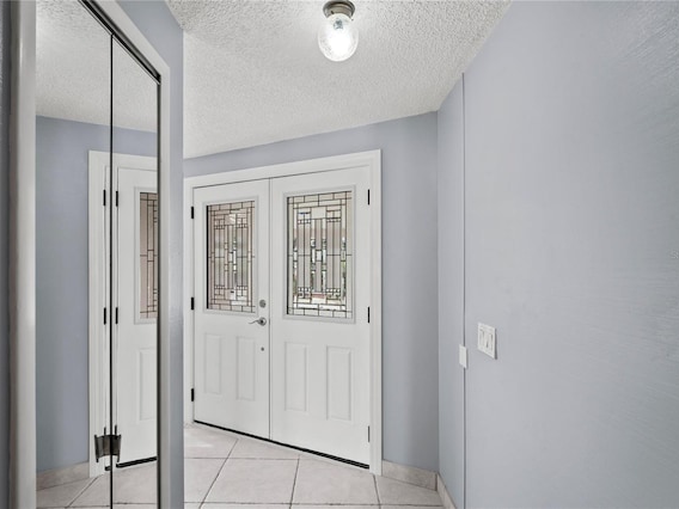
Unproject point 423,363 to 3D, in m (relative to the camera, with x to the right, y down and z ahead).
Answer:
(0.56, 0.72, 2.59)

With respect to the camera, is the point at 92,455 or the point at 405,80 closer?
the point at 92,455

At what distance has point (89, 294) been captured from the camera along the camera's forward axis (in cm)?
105

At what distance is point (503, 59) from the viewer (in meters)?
1.57

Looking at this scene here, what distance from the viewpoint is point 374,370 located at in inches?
106

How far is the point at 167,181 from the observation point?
149cm

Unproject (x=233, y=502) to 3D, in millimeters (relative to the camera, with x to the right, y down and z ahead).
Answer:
(-641, 1504, 2354)

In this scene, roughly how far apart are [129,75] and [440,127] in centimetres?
185

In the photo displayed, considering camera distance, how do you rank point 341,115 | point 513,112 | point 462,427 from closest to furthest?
point 513,112, point 462,427, point 341,115

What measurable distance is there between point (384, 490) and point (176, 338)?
5.79 feet

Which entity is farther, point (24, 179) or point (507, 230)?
point (507, 230)

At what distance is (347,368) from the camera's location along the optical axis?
113 inches

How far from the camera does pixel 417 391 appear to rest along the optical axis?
2596mm

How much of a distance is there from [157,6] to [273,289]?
6.85 feet

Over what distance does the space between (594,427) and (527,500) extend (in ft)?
1.81

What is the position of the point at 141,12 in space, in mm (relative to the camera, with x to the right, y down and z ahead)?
(-660, -808, 1289)

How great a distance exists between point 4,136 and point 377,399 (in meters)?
2.49

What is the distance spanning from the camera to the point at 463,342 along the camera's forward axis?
2.08m

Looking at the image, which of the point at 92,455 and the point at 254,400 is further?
the point at 254,400

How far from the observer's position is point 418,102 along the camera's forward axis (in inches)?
95.8

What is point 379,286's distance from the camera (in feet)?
8.84

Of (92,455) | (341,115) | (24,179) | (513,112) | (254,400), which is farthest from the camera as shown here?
(254,400)

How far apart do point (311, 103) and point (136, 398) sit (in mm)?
1873
